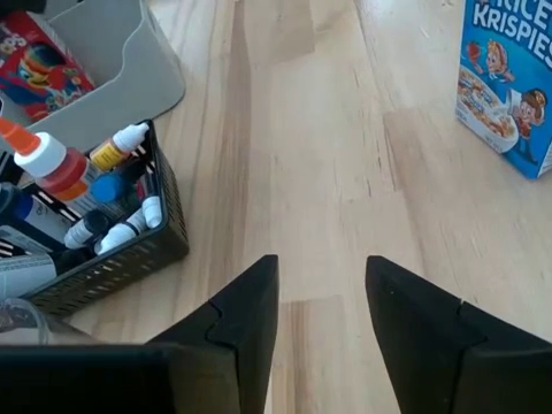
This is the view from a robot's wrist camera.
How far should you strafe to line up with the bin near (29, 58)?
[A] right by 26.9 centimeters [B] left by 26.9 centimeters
[B]
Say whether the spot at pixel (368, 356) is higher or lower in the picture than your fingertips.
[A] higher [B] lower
[B]
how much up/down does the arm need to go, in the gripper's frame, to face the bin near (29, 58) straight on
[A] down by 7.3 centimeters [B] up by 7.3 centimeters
[B]
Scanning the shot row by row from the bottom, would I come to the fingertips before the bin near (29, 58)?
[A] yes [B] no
[A]
